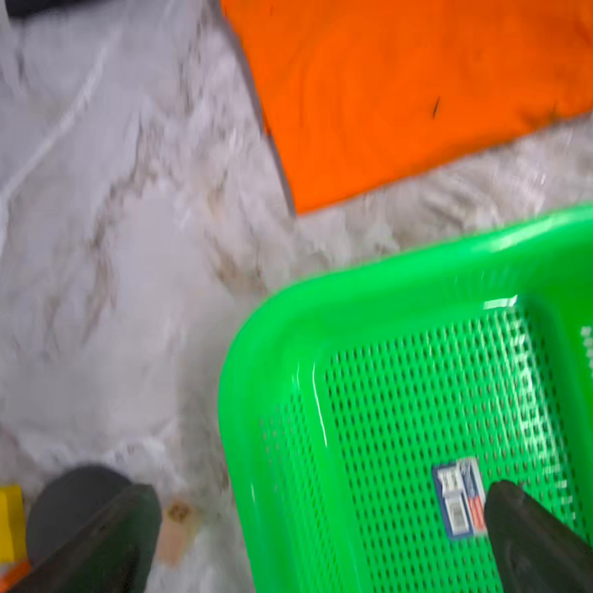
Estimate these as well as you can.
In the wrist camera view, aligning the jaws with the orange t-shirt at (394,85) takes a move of 55mm right and 115mm up.
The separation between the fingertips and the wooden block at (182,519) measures 225mm.
